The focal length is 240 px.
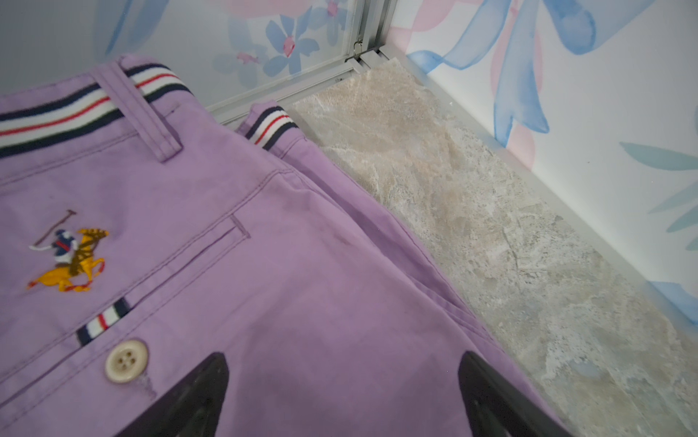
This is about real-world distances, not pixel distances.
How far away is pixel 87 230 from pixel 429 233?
0.627 ft

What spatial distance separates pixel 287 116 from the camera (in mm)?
167

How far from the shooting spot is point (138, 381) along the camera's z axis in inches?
4.18

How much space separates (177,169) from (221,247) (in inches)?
1.83

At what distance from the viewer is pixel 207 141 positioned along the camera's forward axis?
135 mm

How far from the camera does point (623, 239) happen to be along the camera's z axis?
0.209 metres

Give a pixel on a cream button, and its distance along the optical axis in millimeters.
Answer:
(125, 361), 107 millimeters

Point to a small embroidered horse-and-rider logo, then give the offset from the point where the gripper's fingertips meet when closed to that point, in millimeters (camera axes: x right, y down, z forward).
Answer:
(69,260), offset (-125, -34, 16)

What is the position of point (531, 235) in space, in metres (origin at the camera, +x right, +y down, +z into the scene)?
(0.144, 0.010, 0.188)

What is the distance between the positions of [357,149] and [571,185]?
19.8 centimetres

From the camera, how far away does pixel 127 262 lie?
11.8cm

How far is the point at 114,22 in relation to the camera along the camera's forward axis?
16.1 cm

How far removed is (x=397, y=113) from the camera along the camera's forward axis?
21.8 cm

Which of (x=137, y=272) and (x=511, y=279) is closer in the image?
(x=137, y=272)

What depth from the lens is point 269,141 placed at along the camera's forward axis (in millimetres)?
162

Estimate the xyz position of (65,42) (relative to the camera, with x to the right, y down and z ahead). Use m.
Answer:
(-0.176, -0.107, 0.154)

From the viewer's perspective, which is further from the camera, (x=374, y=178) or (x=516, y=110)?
(x=516, y=110)

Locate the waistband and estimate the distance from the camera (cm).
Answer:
[56, 117], 11.6 cm

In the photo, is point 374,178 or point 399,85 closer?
point 374,178

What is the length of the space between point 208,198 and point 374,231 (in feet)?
0.324
